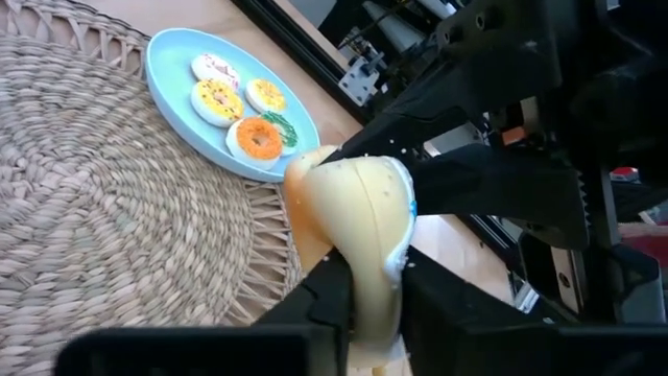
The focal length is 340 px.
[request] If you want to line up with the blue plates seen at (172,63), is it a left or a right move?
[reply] left
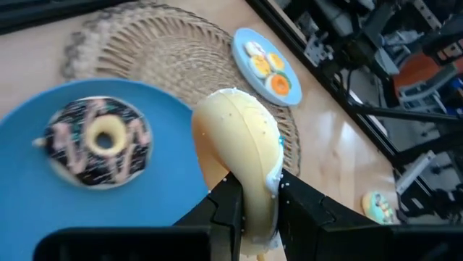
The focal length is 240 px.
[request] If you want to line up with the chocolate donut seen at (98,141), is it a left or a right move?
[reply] left
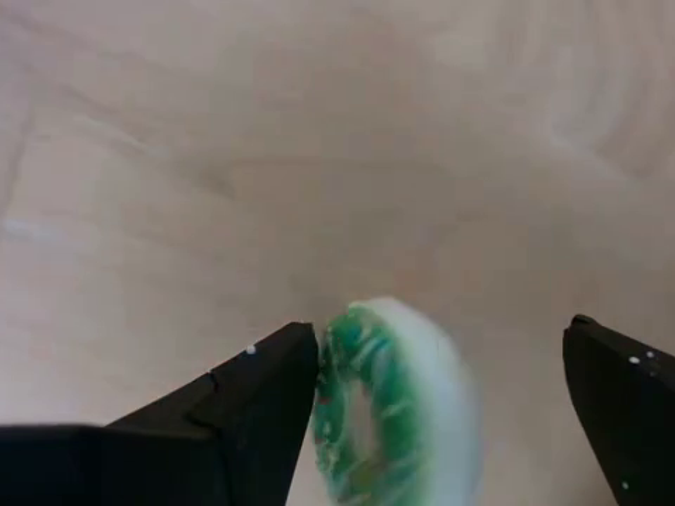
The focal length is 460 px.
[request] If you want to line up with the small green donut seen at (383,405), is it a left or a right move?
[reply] left
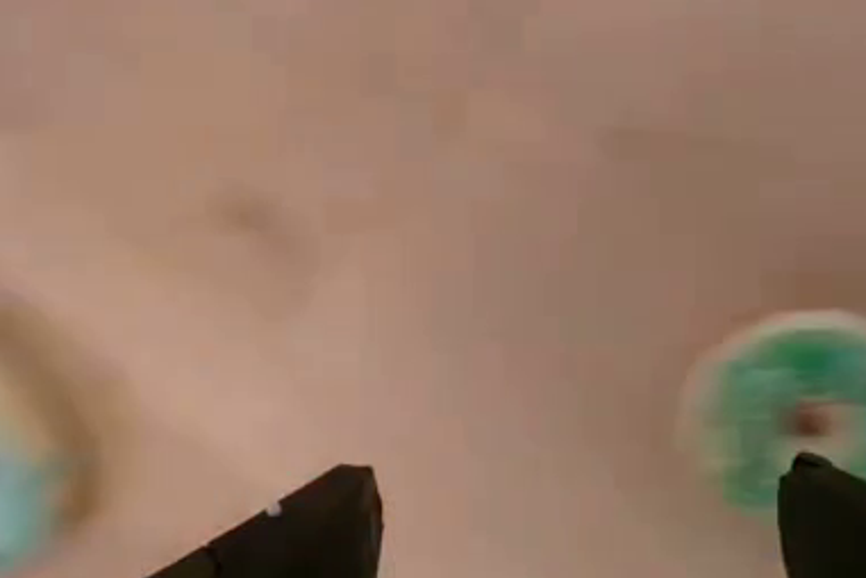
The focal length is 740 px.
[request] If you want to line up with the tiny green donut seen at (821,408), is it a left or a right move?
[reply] right
